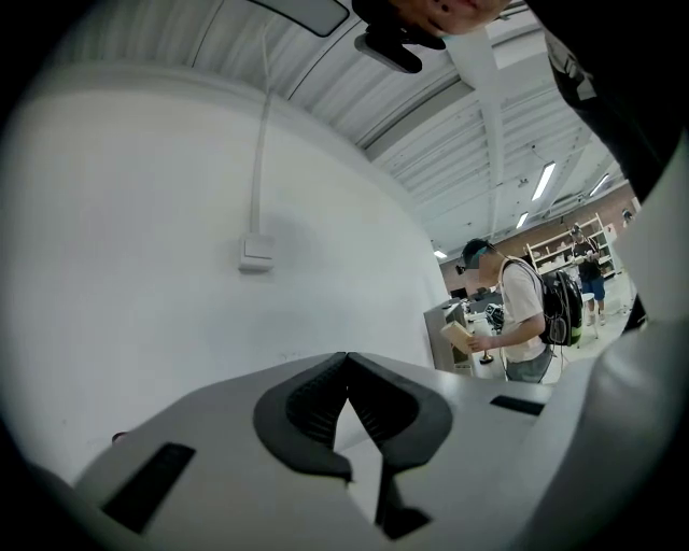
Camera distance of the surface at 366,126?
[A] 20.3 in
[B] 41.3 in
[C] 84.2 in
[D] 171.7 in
[B]
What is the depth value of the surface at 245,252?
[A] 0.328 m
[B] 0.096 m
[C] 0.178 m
[A]
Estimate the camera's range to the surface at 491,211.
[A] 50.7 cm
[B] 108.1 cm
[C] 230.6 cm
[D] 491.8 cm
[C]
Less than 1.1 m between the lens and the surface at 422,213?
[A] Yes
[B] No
[B]
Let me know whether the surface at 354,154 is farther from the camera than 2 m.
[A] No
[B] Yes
[A]
